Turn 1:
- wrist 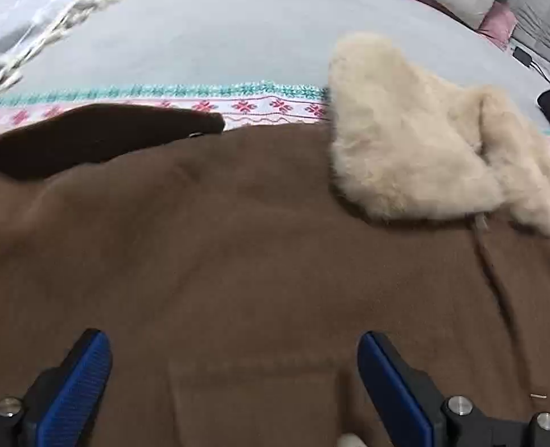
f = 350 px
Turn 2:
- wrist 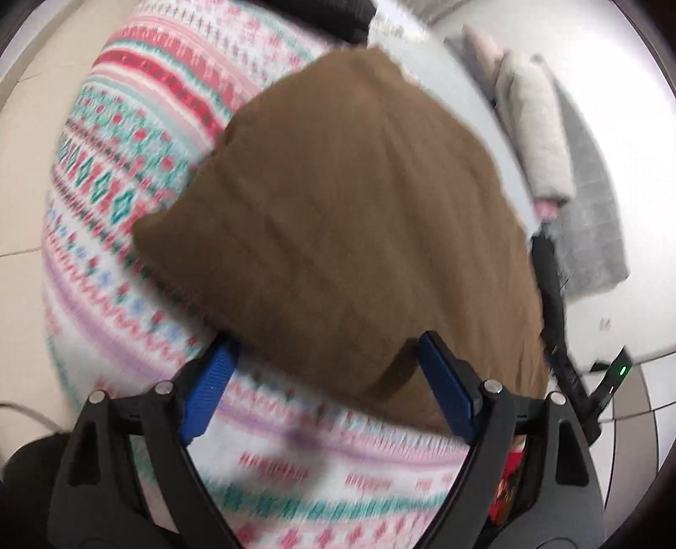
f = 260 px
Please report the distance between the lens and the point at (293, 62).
approx. 18.4 cm

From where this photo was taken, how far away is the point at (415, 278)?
approx. 14.2 cm

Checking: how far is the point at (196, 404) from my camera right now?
approx. 6.6 cm

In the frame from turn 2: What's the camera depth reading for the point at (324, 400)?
approx. 13.5 cm

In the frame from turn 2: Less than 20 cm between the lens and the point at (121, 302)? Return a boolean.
true

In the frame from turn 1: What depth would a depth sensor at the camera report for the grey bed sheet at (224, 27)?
approx. 35.7 cm

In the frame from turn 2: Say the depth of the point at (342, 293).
approx. 11.3 cm

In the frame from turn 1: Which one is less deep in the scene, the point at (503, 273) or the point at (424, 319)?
the point at (424, 319)

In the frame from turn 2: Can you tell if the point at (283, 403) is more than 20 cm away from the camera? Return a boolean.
false

